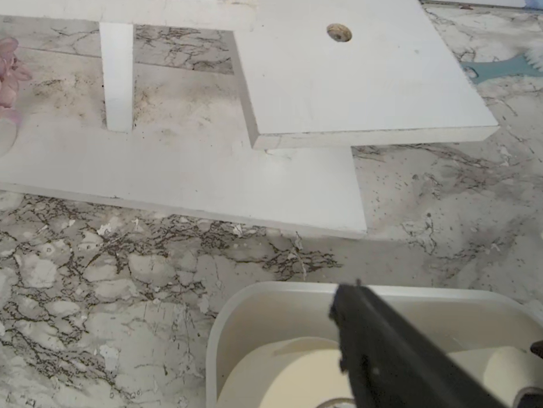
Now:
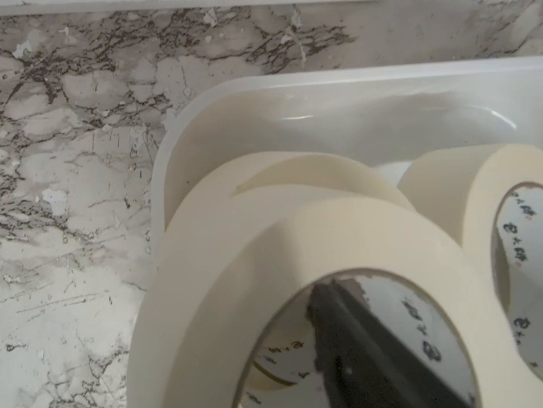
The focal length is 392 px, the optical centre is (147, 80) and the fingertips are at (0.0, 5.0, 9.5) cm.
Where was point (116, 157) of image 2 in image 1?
[161, 327]
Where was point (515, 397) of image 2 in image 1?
out of view
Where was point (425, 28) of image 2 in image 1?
[393, 267]
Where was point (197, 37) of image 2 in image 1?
[228, 243]
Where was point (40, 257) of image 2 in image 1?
out of view
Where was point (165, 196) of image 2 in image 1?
[217, 370]
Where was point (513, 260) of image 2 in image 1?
out of view
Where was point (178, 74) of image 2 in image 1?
[212, 269]
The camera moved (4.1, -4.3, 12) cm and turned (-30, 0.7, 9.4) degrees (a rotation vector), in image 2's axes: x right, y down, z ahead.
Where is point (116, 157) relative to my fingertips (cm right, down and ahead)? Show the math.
In image 1: (161, 327)
Lens distortion: small, but non-square pixels can throw off triangulation
Depth by eye ≈ 24.1 cm
Right of the camera ≈ -1.9 cm
Down from the camera ≈ 4.4 cm
From the fingertips = (right, down, depth) - fingertips = (-1.9, 4.4, 24.1) - (0.0, 5.0, 9.5) = (-1.9, -0.6, 14.6) cm
If I closed now, would that point be between the fingertips? no
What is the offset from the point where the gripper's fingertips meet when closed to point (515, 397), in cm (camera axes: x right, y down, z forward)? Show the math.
In image 1: out of view, so can't triangulate
Depth by eye ≈ 12.1 cm
Right of the camera ≈ 11.4 cm
Down from the camera ≈ 9.2 cm
From the fingertips = (right, down, depth) - fingertips = (11.4, 9.2, 12.1) - (0.0, 5.0, 9.5) = (11.4, 4.2, 2.6) cm
If I closed now, would that point be between the fingertips? no
